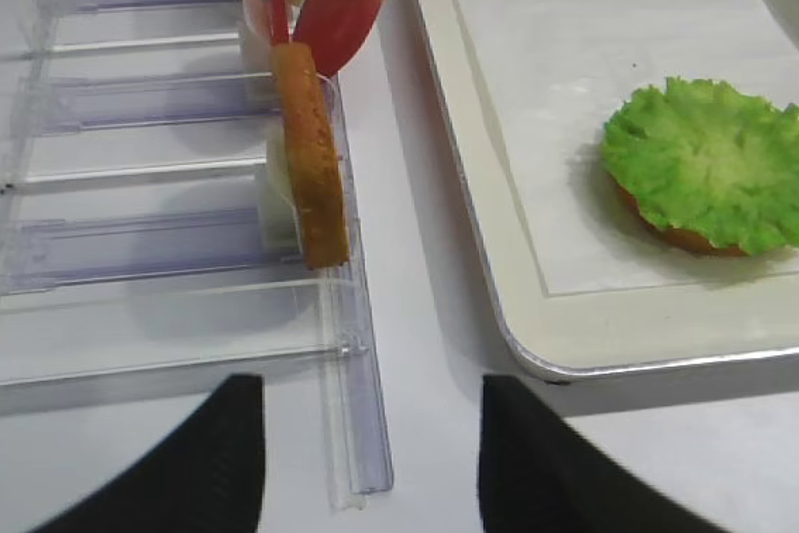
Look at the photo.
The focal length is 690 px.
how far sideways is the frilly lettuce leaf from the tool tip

176 millimetres right

